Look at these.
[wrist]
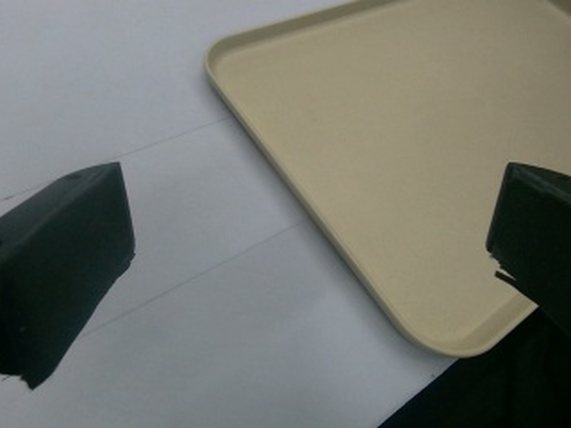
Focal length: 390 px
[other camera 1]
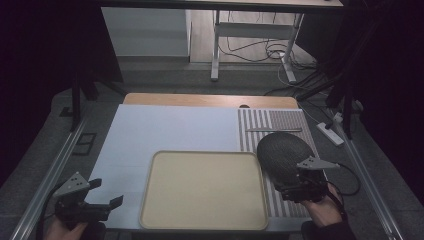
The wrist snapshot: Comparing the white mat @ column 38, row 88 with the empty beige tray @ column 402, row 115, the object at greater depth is the empty beige tray.
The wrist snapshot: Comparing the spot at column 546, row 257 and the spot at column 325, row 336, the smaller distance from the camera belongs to the spot at column 546, row 257.
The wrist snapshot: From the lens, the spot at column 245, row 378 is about 18 cm away.
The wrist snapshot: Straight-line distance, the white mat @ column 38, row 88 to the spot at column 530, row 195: 28 cm.
